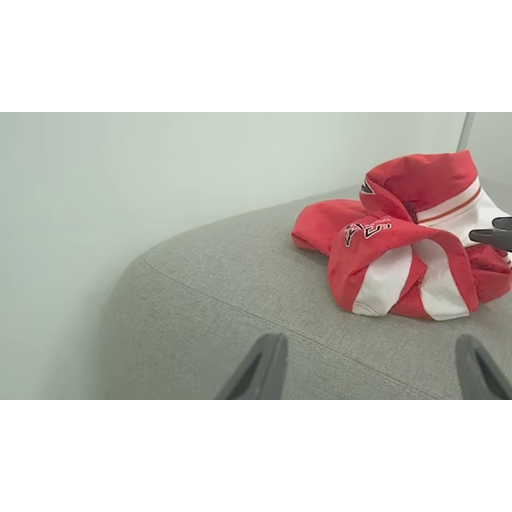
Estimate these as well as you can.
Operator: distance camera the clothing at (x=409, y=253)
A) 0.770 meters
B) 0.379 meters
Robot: B
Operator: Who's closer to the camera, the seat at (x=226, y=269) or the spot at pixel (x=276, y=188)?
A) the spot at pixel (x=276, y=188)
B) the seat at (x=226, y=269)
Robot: B
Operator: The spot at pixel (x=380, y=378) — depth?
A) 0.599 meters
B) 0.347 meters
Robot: B
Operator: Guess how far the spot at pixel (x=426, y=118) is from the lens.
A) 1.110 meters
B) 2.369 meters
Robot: A
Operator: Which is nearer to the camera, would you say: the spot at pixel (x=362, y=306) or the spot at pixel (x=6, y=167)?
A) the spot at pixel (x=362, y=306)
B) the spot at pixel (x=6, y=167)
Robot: A
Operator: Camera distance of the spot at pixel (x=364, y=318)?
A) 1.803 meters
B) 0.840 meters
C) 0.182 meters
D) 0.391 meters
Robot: D
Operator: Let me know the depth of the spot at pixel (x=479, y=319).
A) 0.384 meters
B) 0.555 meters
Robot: A
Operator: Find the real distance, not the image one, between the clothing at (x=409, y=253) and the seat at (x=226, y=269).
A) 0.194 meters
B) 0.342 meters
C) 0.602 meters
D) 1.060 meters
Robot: A
